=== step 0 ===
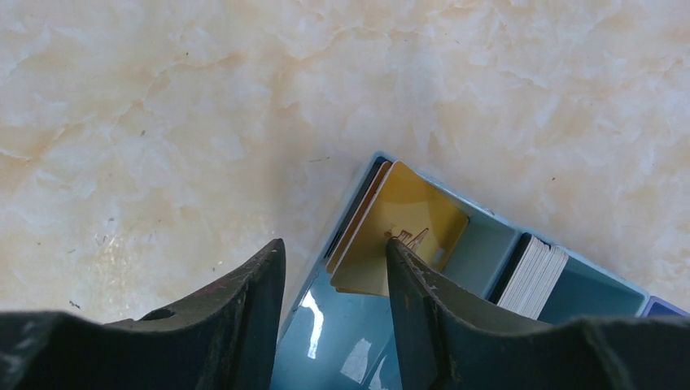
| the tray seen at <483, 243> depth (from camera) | 6.7 in |
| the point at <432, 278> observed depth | 3.9 in |
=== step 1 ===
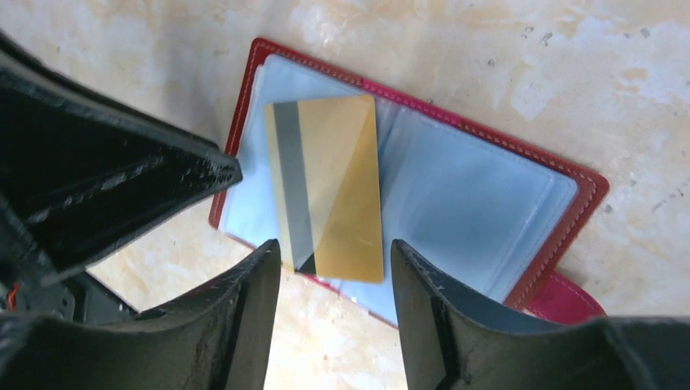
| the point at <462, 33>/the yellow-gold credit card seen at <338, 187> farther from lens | the yellow-gold credit card seen at <338, 187> |
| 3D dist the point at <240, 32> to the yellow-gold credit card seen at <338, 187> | 3.5 in |
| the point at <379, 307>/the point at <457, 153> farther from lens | the point at <379, 307> |
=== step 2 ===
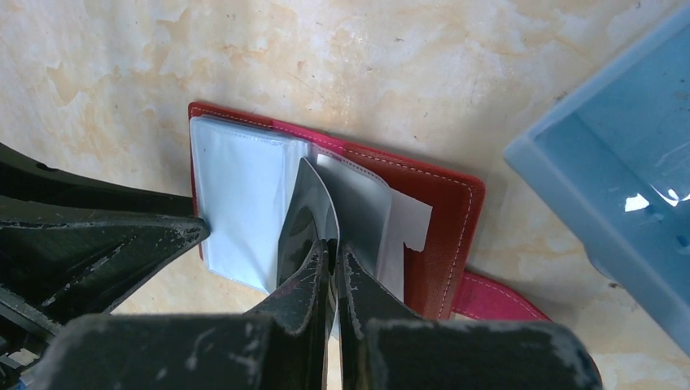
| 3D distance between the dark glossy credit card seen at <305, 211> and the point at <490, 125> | 3.3 in |
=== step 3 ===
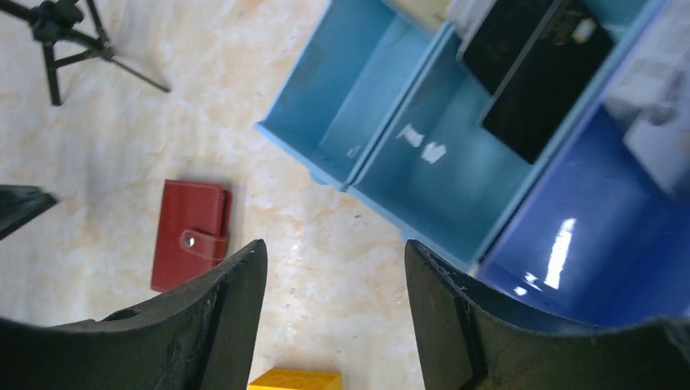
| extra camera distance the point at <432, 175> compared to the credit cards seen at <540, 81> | 2.4 in |
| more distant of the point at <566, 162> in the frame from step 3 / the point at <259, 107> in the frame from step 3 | the point at <259, 107> in the frame from step 3 |
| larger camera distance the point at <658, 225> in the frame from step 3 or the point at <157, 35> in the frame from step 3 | the point at <157, 35> in the frame from step 3 |
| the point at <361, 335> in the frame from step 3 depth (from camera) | 10.4 in |
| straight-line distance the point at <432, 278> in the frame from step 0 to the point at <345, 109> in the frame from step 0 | 5.6 in |
